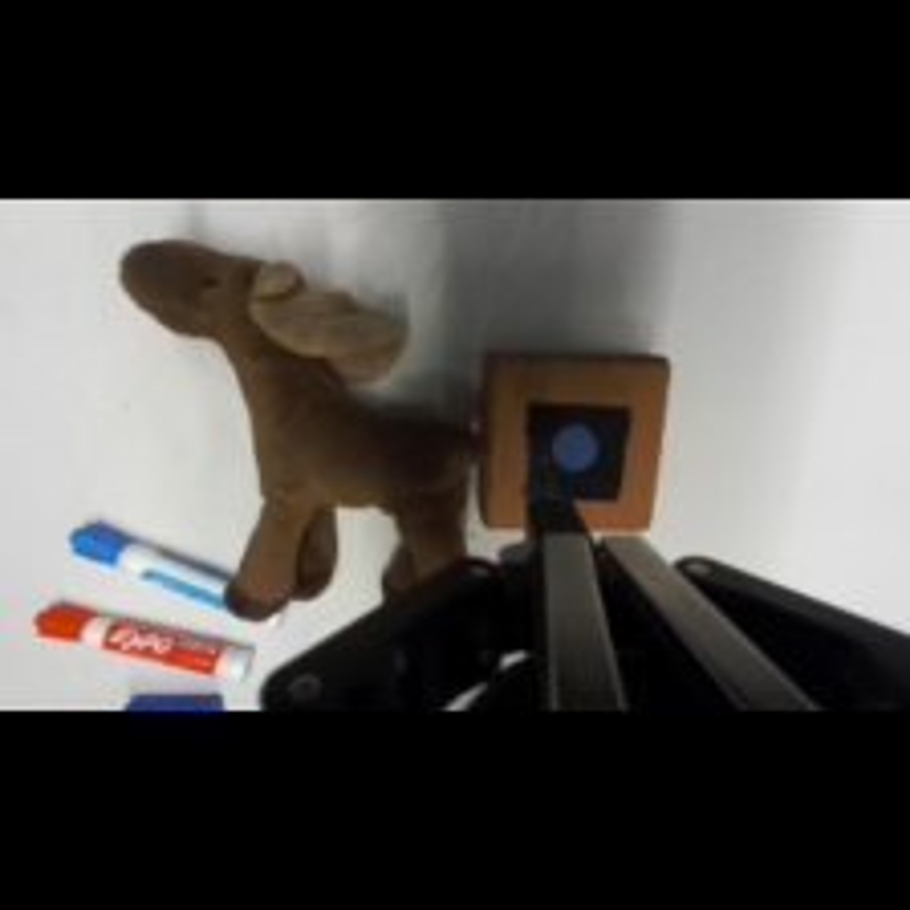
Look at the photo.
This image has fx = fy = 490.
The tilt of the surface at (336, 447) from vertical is 75 degrees.
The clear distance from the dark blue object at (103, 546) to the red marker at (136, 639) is 3 centimetres.
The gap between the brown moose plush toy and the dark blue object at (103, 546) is 7 centimetres.
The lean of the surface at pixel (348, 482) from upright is 81 degrees.
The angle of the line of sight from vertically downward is 13 degrees.
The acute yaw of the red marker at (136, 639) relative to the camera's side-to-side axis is 17 degrees.
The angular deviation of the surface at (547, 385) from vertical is 89 degrees.
